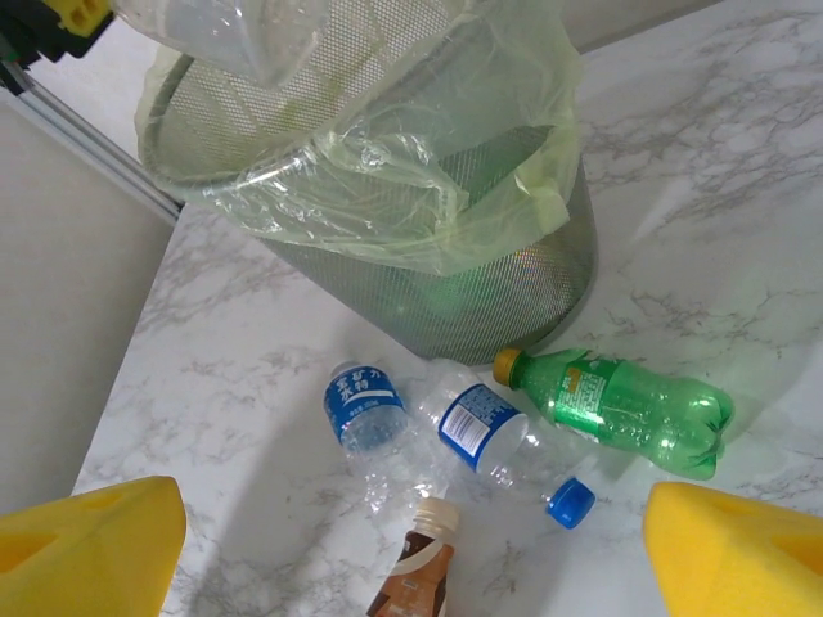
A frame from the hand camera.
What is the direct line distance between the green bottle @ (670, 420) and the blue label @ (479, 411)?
12.5 centimeters.
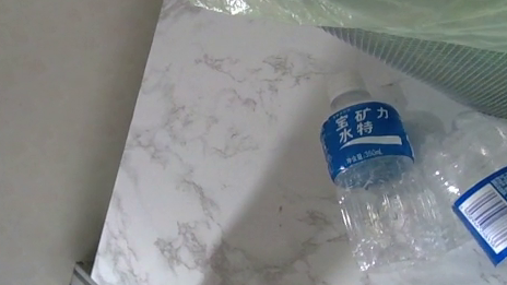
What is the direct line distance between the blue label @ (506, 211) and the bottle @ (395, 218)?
10.9 centimeters.
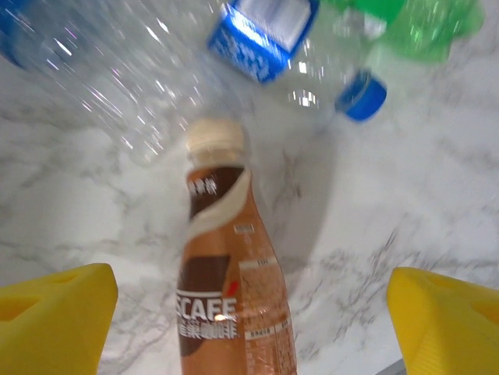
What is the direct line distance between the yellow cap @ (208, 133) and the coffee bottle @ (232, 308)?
8.9 centimeters.
